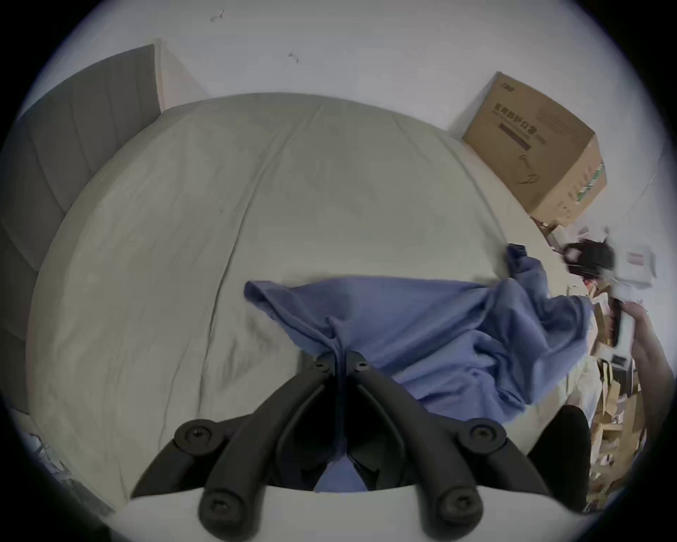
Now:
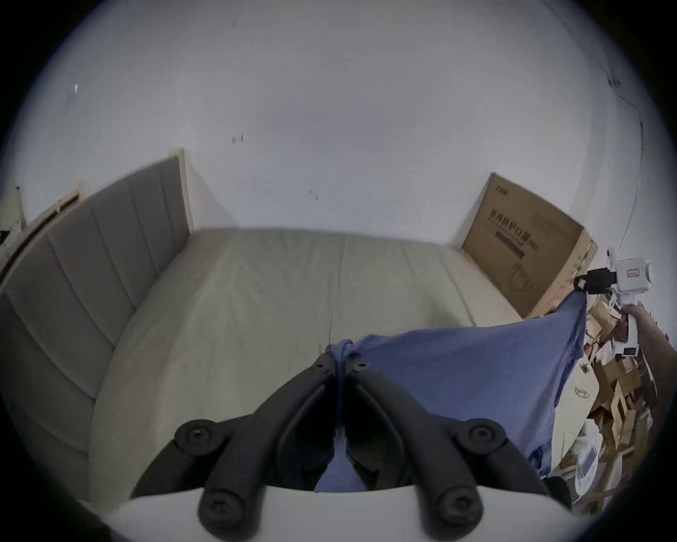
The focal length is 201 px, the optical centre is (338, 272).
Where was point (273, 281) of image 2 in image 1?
[237, 118]
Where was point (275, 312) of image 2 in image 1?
[232, 134]
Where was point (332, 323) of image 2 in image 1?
[298, 140]
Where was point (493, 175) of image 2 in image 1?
[499, 73]
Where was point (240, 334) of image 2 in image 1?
[186, 154]
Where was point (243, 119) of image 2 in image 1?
out of view
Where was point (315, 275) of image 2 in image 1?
[287, 113]
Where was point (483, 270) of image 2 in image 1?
[484, 161]
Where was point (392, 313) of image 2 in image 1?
[377, 144]
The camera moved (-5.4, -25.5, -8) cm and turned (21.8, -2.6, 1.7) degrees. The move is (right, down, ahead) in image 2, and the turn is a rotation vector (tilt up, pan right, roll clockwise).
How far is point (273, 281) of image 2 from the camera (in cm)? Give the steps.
Match in image 1: (237, 118)
Lens distortion: too large to triangulate
Estimated depth ≈ 60.0 cm
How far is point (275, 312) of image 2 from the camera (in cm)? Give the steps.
Match in image 1: (232, 134)
Lens distortion: too large to triangulate
Estimated depth ≈ 51.1 cm
